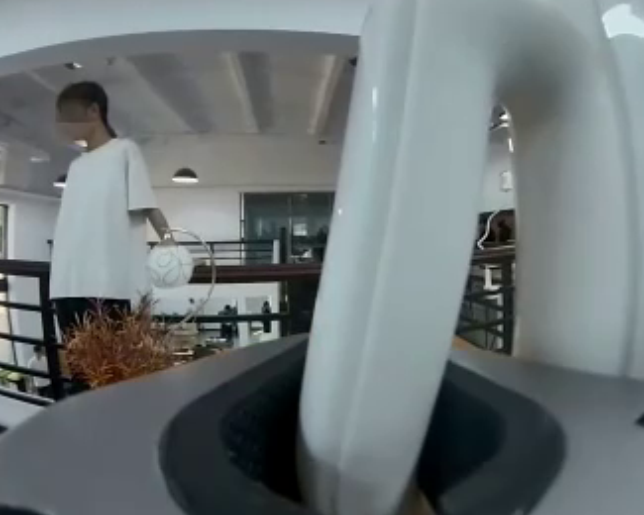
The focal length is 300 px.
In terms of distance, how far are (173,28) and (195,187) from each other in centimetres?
523.2

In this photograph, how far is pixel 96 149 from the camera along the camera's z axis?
1.066m

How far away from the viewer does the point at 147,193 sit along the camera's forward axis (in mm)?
1104

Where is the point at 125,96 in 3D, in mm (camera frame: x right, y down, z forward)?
(-3287, -2474, 3972)

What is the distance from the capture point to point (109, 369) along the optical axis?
453 mm

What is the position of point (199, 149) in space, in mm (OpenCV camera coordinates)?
(-2667, -2217, 5885)

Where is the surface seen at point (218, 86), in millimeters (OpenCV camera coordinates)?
(-1756, -2744, 4270)

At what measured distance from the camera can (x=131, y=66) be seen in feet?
10.704

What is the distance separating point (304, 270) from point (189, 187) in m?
5.589

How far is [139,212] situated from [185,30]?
94.9 centimetres

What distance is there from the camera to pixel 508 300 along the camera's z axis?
5.660ft

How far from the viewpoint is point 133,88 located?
382.4 cm

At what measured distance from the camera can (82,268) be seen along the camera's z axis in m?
1.102

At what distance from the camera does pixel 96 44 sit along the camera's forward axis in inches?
45.78

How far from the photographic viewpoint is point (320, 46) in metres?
1.377

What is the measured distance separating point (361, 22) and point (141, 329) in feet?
5.453
